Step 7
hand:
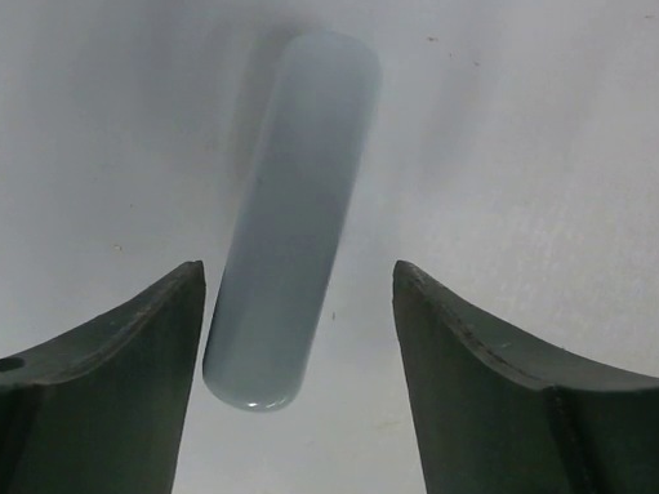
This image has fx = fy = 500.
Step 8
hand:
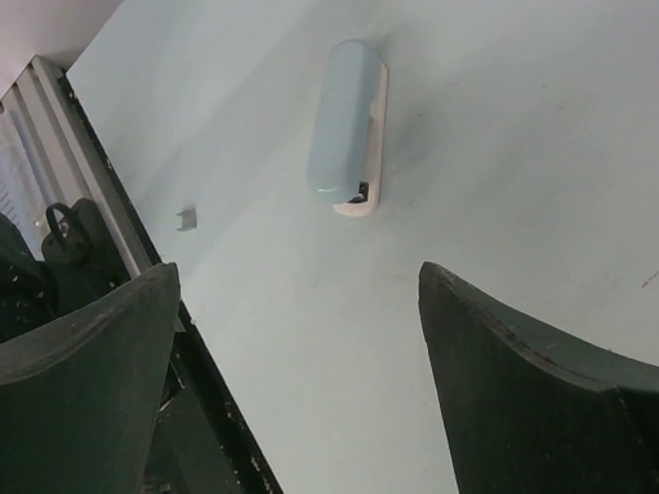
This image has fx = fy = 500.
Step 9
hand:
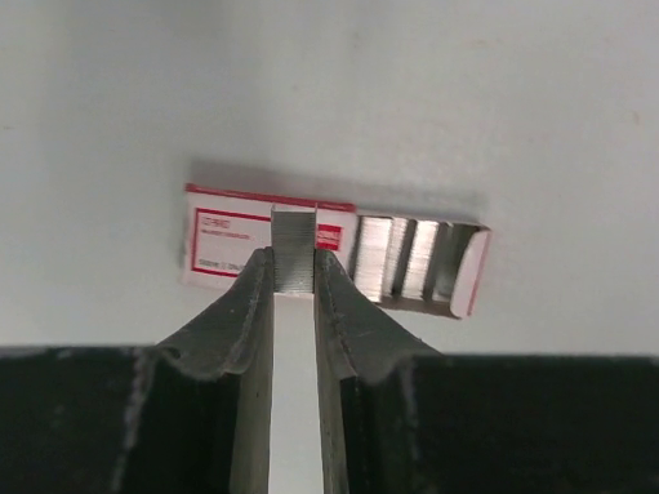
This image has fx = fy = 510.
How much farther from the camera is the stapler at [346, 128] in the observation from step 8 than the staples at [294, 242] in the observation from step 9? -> 0.148 m
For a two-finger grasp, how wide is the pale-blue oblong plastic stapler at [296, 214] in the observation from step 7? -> ~0.031 m
